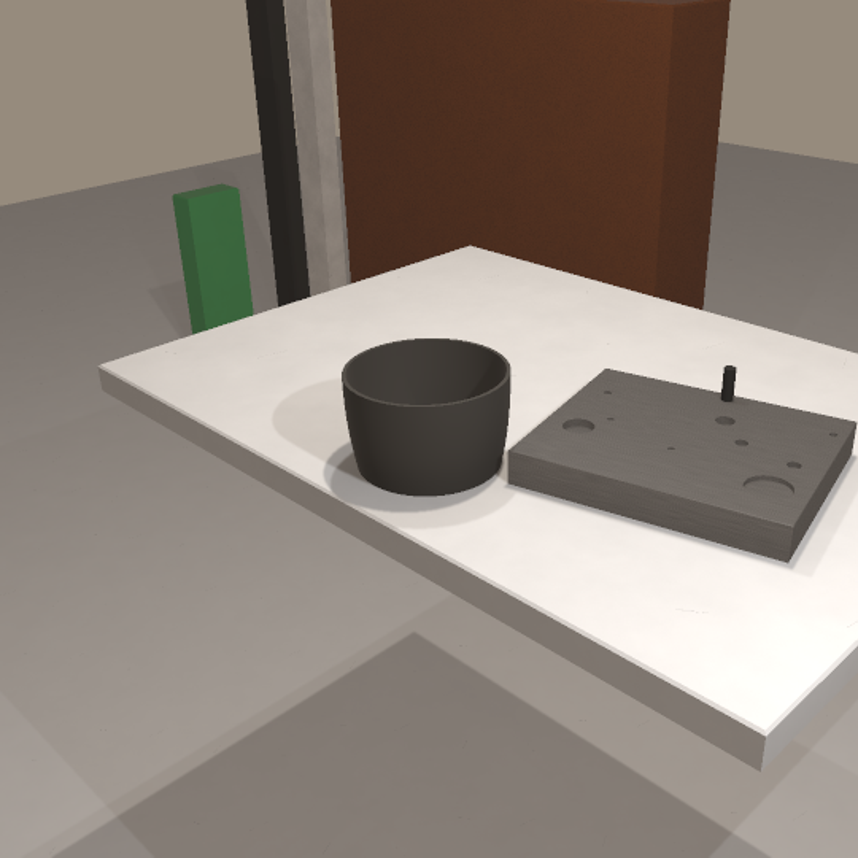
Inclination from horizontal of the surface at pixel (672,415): 0 deg
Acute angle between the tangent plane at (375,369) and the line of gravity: 2 deg
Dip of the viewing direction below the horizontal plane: 27 deg
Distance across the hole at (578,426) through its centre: 26 mm
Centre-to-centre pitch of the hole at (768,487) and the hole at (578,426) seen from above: 160 mm
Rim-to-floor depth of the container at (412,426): 70 mm
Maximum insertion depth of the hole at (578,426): 7 mm
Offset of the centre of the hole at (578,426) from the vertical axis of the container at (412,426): 119 mm
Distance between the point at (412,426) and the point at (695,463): 210 mm
